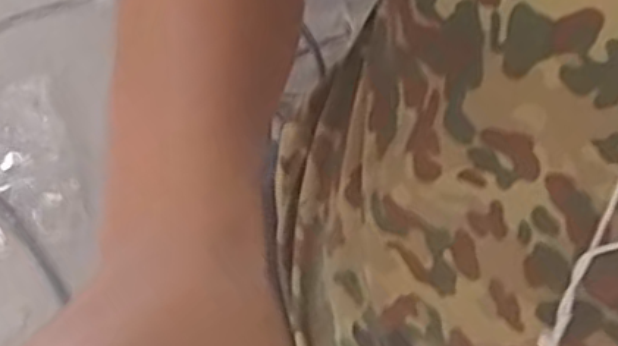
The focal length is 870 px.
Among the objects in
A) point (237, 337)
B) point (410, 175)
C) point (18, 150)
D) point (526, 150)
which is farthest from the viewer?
point (18, 150)

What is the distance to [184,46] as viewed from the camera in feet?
1.12

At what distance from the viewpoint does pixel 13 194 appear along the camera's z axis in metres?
1.43

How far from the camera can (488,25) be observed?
28.7 centimetres

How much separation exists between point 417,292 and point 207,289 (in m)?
0.15

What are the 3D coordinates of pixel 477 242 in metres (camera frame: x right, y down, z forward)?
(0.063, 0.027, 0.332)

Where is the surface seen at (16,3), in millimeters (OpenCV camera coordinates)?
(-583, -337, 1717)

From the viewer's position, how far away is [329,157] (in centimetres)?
45.7

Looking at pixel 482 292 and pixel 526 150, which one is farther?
pixel 482 292

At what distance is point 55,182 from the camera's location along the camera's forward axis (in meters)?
1.46

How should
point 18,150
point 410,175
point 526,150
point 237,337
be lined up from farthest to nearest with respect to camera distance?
1. point 18,150
2. point 410,175
3. point 526,150
4. point 237,337

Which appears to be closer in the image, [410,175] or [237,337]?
[237,337]

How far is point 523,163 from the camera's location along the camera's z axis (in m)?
0.30

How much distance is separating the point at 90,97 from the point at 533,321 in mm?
1338

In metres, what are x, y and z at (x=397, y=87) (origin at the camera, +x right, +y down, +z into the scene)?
(0.036, -0.035, 0.363)

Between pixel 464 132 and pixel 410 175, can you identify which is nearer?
pixel 464 132

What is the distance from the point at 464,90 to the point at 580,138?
1.58 inches

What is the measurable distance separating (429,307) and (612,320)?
0.08 meters

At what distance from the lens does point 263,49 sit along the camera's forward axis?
0.36 meters

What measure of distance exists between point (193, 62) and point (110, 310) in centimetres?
14.2

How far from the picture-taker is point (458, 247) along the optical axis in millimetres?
340

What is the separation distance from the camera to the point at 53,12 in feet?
5.45

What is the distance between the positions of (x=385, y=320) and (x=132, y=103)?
14.4cm
